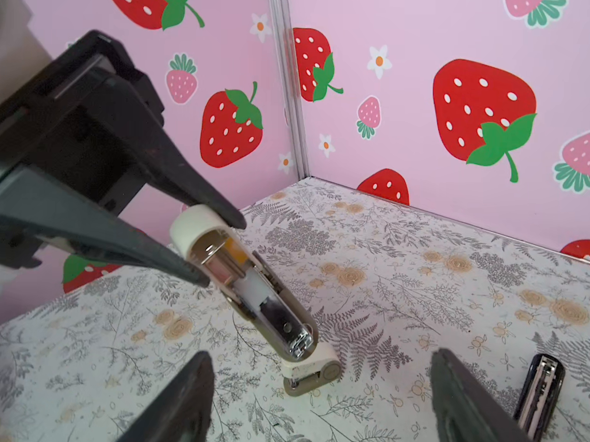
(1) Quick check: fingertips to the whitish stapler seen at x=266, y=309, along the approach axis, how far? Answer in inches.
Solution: 1.6 inches ahead.
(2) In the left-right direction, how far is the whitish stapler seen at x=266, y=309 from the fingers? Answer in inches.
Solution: 0.9 inches left, approximately.
